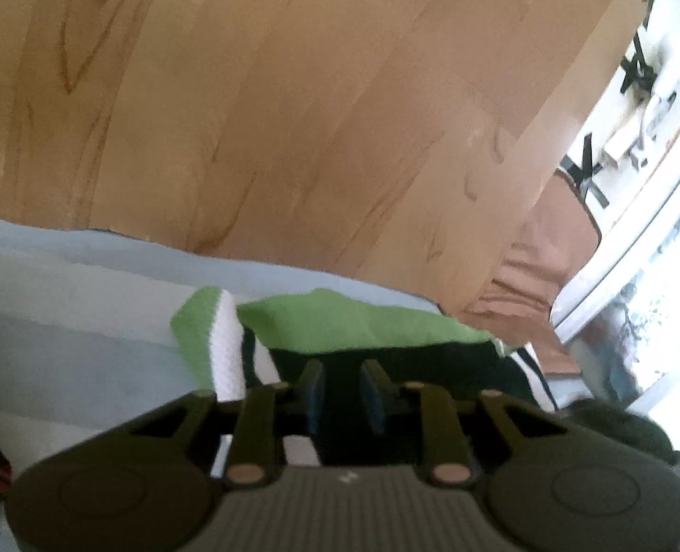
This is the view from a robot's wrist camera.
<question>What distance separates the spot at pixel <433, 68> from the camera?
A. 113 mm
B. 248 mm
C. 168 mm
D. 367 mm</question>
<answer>B</answer>
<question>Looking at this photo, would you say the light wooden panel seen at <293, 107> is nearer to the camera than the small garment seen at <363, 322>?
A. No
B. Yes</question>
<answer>B</answer>
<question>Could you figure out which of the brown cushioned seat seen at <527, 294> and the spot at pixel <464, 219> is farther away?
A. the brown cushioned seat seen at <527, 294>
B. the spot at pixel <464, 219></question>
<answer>A</answer>
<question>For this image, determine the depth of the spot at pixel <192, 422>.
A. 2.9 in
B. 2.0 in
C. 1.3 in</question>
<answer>A</answer>
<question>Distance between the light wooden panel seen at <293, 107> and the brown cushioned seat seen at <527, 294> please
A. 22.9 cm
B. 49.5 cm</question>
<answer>B</answer>
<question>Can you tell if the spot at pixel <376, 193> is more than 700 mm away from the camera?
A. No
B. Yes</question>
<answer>A</answer>
